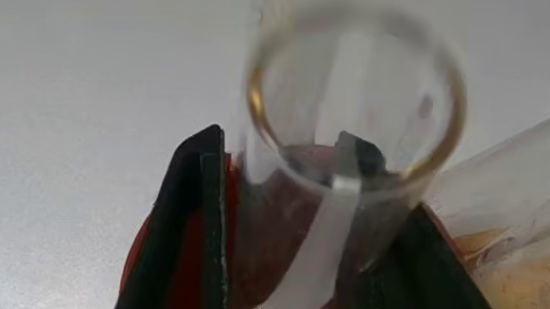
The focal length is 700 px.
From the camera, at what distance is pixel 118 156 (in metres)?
0.280

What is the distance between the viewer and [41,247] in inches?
10.46

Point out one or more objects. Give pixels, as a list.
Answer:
- empty tube (341, 116)

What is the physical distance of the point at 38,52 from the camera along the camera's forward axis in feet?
0.994

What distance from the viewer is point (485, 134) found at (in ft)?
0.905

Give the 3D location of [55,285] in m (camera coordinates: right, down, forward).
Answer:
(-0.085, 0.051, 0.259)

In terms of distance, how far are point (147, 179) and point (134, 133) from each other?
2.2 cm

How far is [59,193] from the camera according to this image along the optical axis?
0.275 metres

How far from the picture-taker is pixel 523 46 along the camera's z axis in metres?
0.290

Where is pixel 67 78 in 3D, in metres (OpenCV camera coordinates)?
(-0.091, -0.033, 0.297)

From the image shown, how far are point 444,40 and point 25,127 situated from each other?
0.586ft

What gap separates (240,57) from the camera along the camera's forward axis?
296 millimetres

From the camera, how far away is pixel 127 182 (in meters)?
0.275
